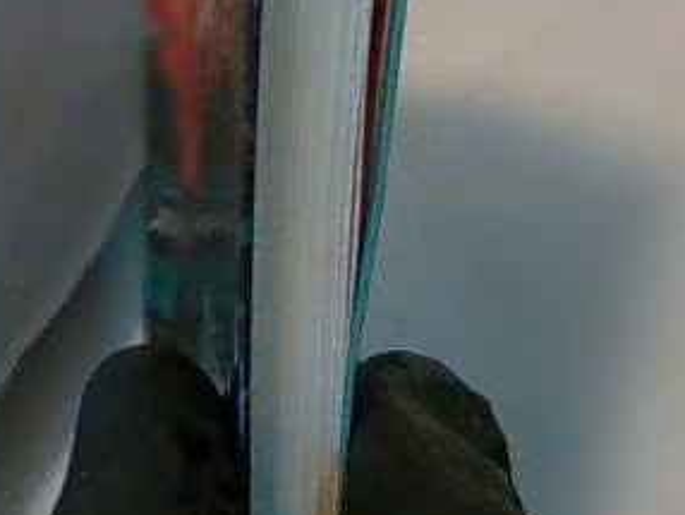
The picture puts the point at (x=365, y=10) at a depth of 0.072 meters.
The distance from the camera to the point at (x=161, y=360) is 0.084 meters.
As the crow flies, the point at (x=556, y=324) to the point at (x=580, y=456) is 0.036 meters.
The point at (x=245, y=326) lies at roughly 0.074 meters from the camera.
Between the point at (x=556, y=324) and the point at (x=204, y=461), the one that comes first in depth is the point at (x=204, y=461).
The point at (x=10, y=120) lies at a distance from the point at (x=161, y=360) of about 0.180 meters.
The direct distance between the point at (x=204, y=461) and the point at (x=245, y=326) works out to 0.011 meters.
